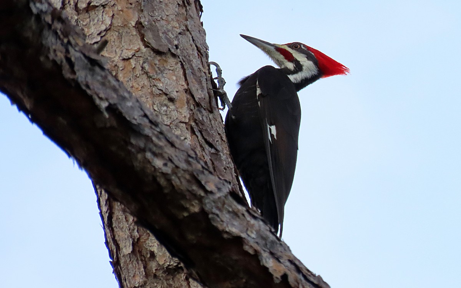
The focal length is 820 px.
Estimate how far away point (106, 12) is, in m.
1.035
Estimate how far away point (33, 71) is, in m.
0.735
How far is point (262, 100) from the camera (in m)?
1.244
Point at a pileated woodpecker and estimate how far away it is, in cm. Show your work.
Position in the image: (273, 123)
Edge pixels: (255, 206), (290, 43)
Size in the image = √((290 - 255)² + (206 - 43)²) = 167 px
Actual size ≈ 25.0 cm
Depth = focal length × actual size / size in the image = 820 × 25.0 / 167 = 122.8 cm
